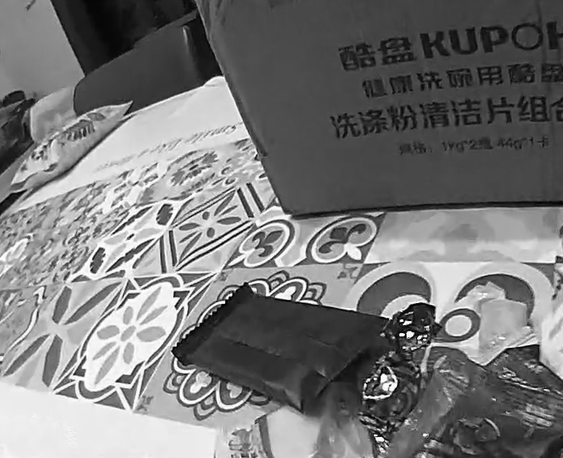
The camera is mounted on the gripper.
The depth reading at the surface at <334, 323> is 194 millimeters.
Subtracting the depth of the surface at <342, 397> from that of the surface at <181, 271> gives 147 millimeters.
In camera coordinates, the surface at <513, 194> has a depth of 227 millimeters.
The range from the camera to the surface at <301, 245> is 279 millimeters.
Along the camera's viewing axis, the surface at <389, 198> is 262 millimeters out.
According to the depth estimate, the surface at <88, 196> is 586 millimeters from the camera.
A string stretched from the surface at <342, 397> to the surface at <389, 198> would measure 127 millimeters.
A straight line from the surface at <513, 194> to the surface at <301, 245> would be 116 millimeters long.
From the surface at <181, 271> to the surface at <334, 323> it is 146 millimeters.
